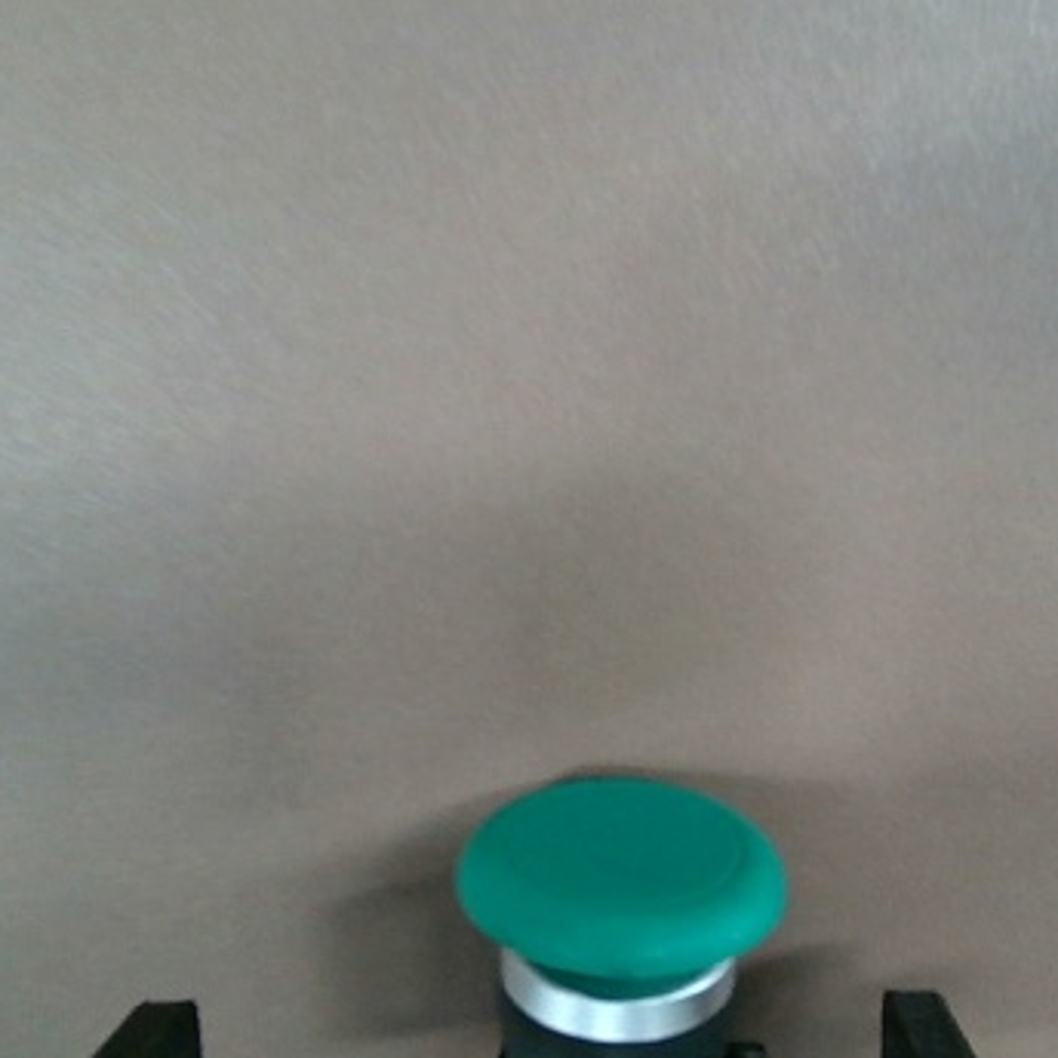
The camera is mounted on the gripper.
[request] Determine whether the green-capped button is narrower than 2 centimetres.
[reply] no
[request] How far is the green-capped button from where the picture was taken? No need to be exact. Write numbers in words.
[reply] fourteen centimetres
